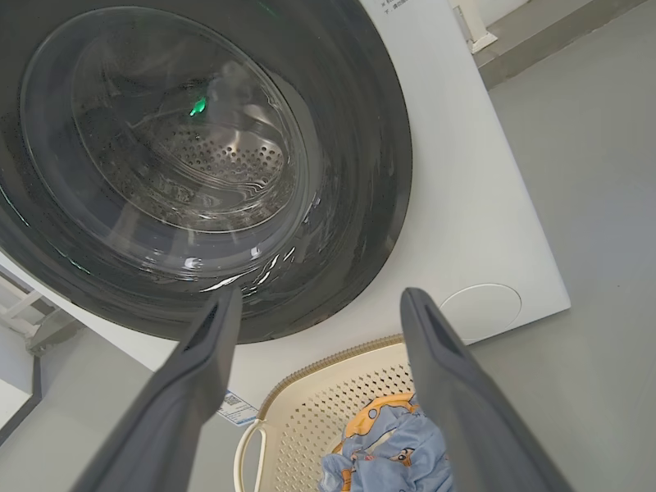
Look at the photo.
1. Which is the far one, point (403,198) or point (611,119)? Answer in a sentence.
Point (611,119) is farther.
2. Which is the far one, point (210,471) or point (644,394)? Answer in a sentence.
Point (210,471) is farther.
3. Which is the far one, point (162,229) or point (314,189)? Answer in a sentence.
Point (162,229) is farther.
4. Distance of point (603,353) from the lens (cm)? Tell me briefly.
Estimated at 49.1 cm.
